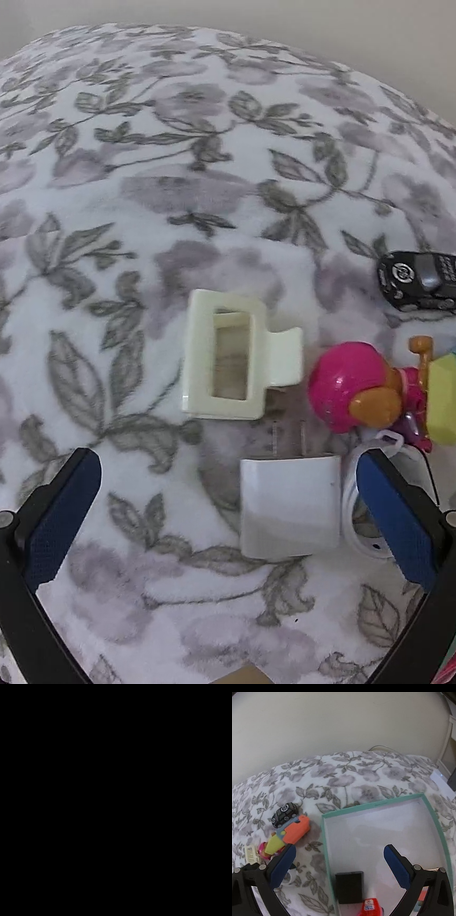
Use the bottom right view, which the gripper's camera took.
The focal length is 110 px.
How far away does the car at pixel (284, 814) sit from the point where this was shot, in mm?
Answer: ~203 mm
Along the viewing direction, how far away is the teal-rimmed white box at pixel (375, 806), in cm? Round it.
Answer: ~20 cm
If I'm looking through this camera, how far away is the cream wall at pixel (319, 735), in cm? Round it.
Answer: ~32 cm
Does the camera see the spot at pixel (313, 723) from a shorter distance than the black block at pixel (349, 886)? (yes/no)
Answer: No
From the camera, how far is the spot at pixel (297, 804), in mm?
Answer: ~240 mm
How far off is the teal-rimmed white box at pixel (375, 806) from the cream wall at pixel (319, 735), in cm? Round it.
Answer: ~32 cm
